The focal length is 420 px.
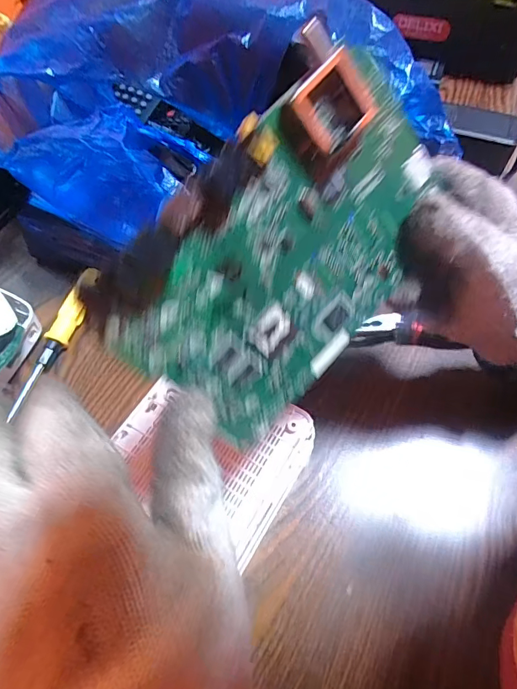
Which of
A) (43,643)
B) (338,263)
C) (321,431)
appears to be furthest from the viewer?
(321,431)

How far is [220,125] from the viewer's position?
0.34m

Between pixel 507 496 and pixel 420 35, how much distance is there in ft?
1.92

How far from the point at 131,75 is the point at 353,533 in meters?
0.38

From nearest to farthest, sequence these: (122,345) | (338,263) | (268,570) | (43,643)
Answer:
(43,643) → (122,345) → (338,263) → (268,570)

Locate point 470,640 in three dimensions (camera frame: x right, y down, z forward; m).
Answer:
(0.128, 0.178, 0.253)

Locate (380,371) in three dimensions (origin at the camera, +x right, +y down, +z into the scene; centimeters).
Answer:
(10.2, 2.2, 34.8)

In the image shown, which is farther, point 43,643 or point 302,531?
point 302,531

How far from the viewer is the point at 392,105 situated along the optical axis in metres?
0.18

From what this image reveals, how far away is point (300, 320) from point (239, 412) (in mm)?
53

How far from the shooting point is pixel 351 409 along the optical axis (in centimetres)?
33.9

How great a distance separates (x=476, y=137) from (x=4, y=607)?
20.28 inches

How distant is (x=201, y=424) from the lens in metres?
0.17

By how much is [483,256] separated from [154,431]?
0.17m

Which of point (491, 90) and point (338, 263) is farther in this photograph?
point (491, 90)

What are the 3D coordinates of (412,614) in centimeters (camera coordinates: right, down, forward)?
(9.8, 17.0, 26.5)

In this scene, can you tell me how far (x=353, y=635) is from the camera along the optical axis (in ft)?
0.87

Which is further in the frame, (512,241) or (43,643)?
(512,241)

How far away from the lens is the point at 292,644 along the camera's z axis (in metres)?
0.27

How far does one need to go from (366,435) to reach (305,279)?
0.18m

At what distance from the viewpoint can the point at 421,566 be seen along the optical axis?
11.02 inches

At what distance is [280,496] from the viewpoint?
0.941ft

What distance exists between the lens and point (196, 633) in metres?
0.12
